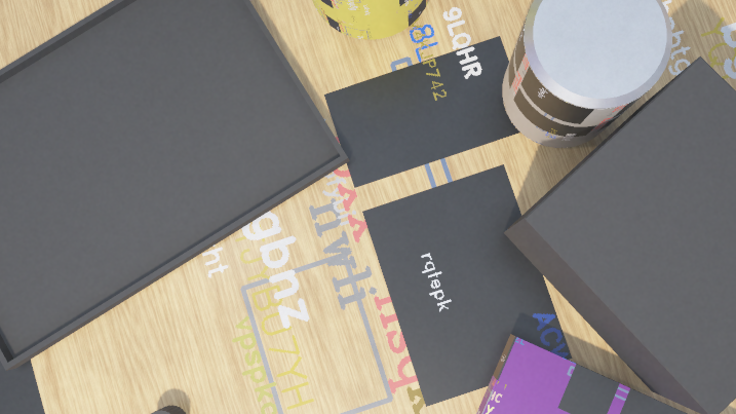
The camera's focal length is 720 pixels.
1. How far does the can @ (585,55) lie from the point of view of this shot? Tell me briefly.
The can @ (585,55) sits about 0.36 meters away.
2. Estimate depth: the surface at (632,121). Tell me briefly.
The surface at (632,121) sits about 0.36 meters away.
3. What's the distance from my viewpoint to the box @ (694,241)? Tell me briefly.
I'd estimate 0.35 meters.
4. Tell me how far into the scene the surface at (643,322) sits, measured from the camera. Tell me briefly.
Looks like 0.35 meters.
